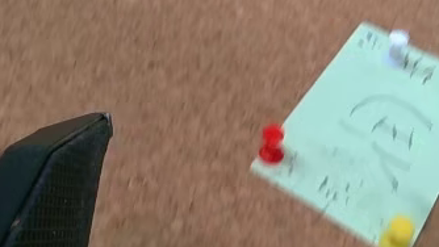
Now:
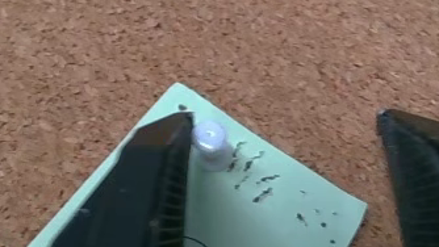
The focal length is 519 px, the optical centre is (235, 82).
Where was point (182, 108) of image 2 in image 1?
[368, 36]
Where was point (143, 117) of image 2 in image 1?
[348, 40]
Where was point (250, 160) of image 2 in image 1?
[416, 60]
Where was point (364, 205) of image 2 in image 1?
out of view
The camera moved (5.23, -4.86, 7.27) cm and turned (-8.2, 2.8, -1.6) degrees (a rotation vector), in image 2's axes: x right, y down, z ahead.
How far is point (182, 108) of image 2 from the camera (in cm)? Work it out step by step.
Match in image 1: (368, 36)
Lens distortion: small
Corrected for the turn = (368, 36) rotated by (8.2, -2.8, 1.6) degrees = (346, -36)
Shift in x = 346 - 182 = 164 px
Pixels from centre = 346 - 235 = 111 px
Depth = (focal length · move right - pixels from centre · move ahead) / shift = (519 · 5.23 - 111 · 7.27) / 164 = (2714.37 - 806.97) / 164 = 1907.4 / 164 = 11.6 cm
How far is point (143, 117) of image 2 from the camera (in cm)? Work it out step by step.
Match in image 1: (348, 40)
Lens distortion: small
Corrected for the turn = (348, 40) rotated by (8.2, -2.8, 1.6) degrees = (326, -33)
Shift in x = 326 - 143 = 183 px
Pixels from centre = 326 - 235 = 91 px
Depth = (focal length · move right - pixels from centre · move ahead) / shift = (519 · 5.23 - 91 · 7.27) / 183 = (2714.37 - 661.57) / 183 = 2052.8 / 183 = 11.2 cm
